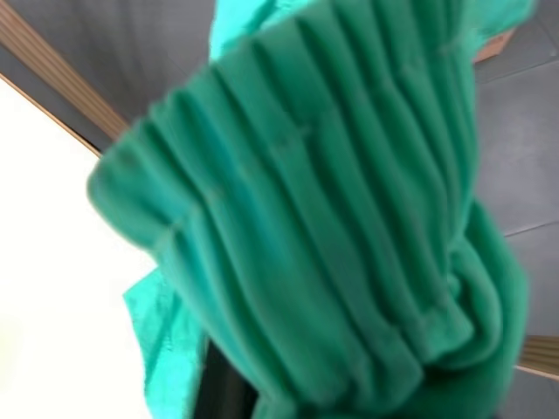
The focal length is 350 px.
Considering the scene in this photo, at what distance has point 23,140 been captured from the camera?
0.337 meters

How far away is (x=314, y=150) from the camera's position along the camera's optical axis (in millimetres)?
66

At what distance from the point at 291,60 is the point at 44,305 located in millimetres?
317

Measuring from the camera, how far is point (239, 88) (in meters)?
0.061

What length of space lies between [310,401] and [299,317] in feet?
0.056

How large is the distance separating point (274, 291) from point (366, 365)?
23 mm

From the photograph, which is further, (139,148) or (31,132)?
(31,132)

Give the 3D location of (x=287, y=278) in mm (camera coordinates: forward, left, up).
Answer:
(62, -2, -12)

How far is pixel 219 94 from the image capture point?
6.2 cm

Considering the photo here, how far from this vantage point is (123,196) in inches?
2.36

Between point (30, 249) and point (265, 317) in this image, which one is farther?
point (30, 249)

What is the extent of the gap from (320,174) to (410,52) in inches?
1.14

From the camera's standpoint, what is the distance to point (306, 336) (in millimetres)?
63

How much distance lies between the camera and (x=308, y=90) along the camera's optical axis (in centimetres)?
6.4

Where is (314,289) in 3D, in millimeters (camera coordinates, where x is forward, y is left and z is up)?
(62, -7, -14)

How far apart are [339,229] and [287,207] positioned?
1.0cm

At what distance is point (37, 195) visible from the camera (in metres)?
0.317

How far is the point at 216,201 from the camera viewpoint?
6.3 cm

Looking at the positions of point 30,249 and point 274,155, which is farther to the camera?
point 30,249

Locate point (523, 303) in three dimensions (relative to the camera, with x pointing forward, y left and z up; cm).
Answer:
(7.2, -5.1, -2.0)
